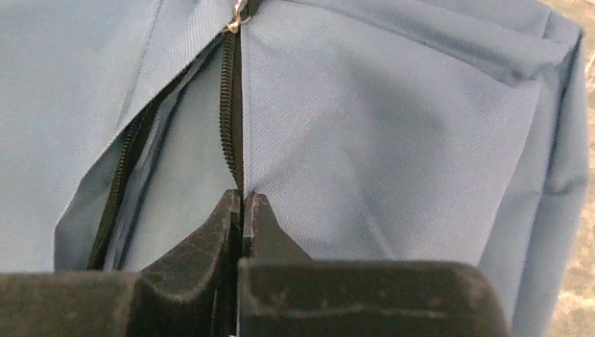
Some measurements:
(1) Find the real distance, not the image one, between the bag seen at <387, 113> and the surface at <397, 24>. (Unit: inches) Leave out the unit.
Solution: 1.8
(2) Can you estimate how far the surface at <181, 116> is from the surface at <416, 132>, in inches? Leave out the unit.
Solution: 4.5
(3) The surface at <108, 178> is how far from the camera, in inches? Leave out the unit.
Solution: 7.6
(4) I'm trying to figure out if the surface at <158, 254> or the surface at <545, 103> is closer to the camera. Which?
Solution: surface at <158, 254>
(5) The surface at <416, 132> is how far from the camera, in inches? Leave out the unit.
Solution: 8.1
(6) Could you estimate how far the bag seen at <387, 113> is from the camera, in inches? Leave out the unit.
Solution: 8.0
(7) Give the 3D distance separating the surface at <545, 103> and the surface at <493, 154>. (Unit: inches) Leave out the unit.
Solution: 2.2
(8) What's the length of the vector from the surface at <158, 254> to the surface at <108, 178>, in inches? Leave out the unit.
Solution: 1.7
